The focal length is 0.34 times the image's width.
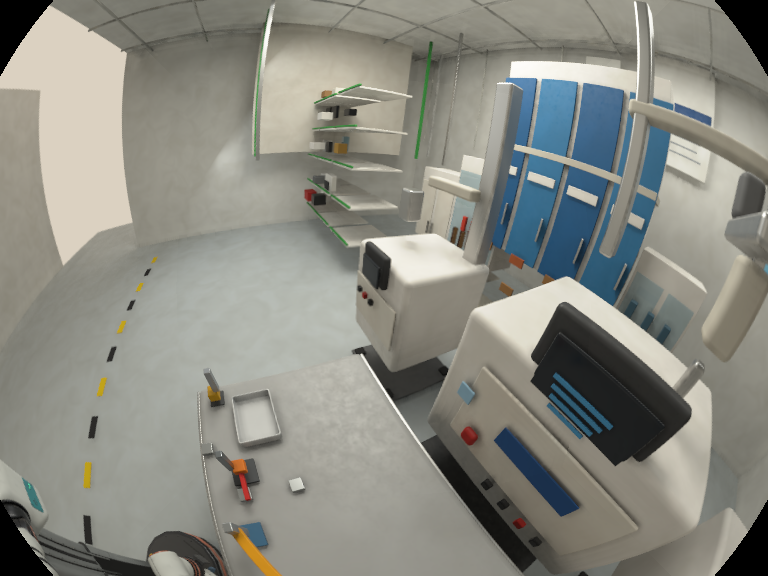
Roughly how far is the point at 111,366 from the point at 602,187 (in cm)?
475.4

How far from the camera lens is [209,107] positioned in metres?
3.31

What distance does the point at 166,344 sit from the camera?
2.08m

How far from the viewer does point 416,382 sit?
2166 mm

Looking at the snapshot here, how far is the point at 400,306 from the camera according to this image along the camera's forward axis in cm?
149.2

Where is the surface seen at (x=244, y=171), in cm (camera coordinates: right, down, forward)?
(-274.2, -229.0, 434.8)

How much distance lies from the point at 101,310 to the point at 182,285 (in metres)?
1.44

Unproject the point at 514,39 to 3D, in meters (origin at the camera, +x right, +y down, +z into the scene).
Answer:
(2.086, -3.973, 2.501)

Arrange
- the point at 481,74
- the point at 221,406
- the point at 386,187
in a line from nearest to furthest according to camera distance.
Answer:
1. the point at 221,406
2. the point at 481,74
3. the point at 386,187

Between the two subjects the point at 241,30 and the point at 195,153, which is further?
the point at 195,153

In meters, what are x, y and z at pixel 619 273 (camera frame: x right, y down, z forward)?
(1.756, -0.108, 1.417)

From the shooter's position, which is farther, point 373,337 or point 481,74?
point 481,74

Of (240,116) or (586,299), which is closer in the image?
(586,299)

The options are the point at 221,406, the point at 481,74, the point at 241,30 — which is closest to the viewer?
the point at 221,406

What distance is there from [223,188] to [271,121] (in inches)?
65.29

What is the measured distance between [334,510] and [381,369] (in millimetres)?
1593

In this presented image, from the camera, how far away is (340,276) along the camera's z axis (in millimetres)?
3632

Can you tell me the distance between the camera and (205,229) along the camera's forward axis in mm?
4502

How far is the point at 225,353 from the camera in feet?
7.14

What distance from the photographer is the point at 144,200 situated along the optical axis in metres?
3.47

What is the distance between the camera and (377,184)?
5916 mm

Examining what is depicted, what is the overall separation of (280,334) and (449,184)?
2.09 meters

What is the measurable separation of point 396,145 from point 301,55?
8.877ft
